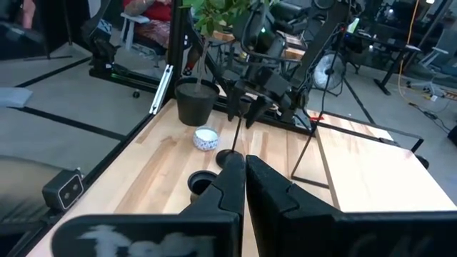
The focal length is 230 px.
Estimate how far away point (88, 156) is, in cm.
154.7
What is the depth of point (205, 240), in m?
0.04
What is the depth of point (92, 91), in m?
2.21
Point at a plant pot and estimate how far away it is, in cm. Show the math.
Pixel: (196, 102)
Opposite edges: (176, 98), (212, 106)
Apparent size = sqrt((212 - 176)^2 + (106 - 98)^2) = 37 px
Physical size ≈ 9.5 cm
Depth = focal length * physical size / apparent size = 230 * 9.5 / 37 = 59.1 cm
